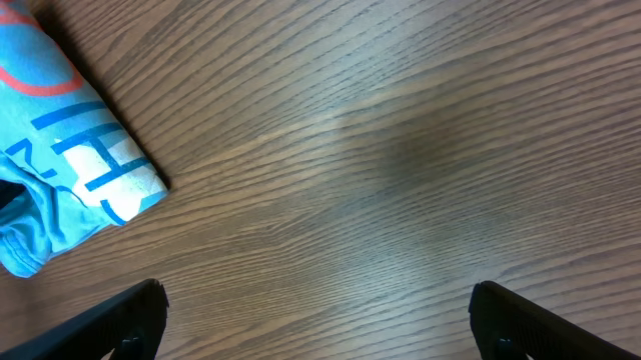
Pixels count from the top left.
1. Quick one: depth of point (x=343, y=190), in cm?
25.8 cm or so.
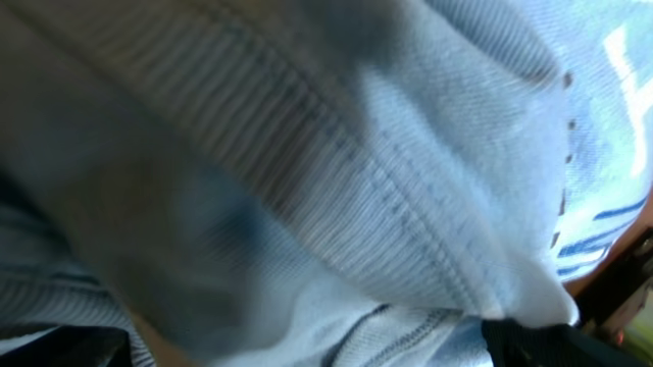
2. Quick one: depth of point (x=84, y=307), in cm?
7.1 cm or so.
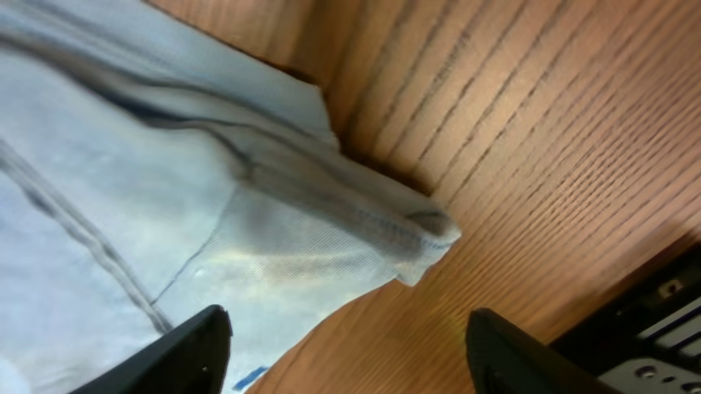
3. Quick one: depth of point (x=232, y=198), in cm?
13.1 cm or so.
